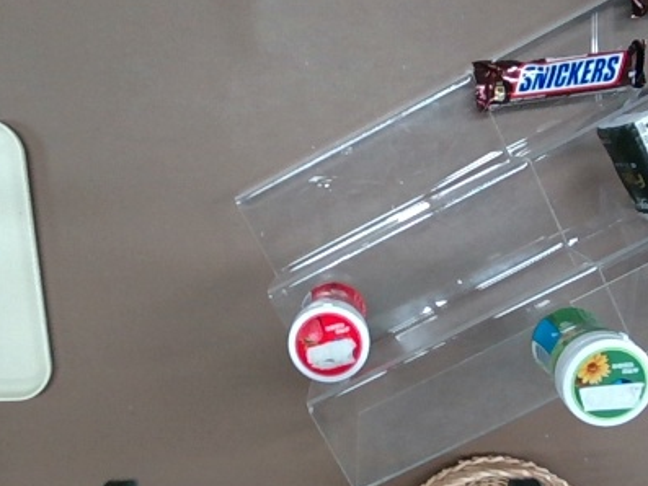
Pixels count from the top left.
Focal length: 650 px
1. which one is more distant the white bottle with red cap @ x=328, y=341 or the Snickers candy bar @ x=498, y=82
The Snickers candy bar.
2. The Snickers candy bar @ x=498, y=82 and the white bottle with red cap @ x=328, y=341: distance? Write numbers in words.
Twenty-five centimetres.
